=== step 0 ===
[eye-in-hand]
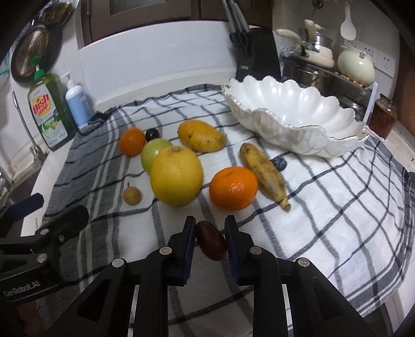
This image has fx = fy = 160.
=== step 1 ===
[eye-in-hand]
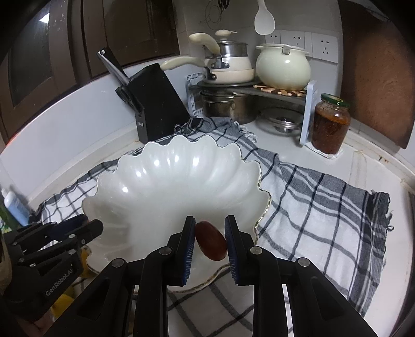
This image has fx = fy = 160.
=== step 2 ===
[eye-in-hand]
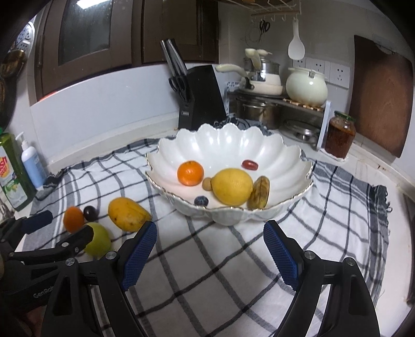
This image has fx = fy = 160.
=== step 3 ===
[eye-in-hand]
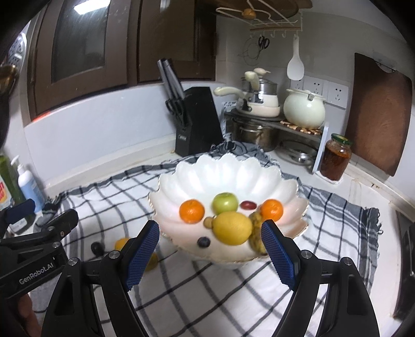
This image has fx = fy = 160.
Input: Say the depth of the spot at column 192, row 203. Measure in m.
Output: 0.284 m.
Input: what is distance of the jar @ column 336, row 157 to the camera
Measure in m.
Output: 0.388 m.
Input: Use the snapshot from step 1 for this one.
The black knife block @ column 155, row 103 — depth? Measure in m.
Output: 0.387 m.
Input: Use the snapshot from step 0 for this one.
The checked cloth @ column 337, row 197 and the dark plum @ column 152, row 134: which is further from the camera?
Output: The dark plum.
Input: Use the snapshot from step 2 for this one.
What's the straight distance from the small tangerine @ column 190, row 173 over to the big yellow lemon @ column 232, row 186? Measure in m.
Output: 0.085 m.
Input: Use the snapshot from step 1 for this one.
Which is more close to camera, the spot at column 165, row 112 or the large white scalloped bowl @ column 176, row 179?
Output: The large white scalloped bowl @ column 176, row 179.
